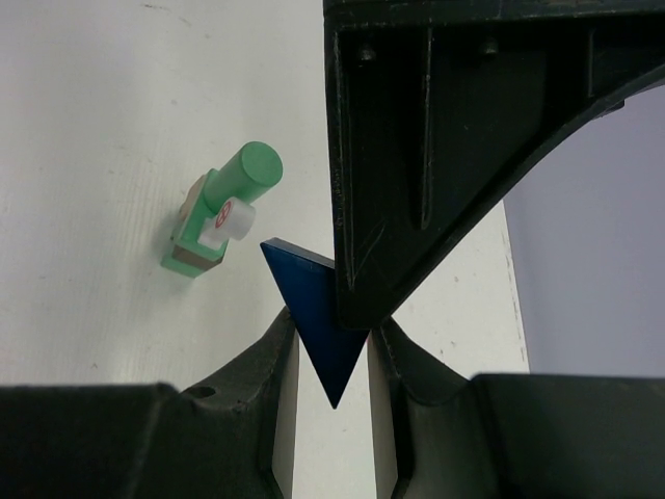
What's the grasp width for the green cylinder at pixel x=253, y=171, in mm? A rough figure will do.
~28 mm

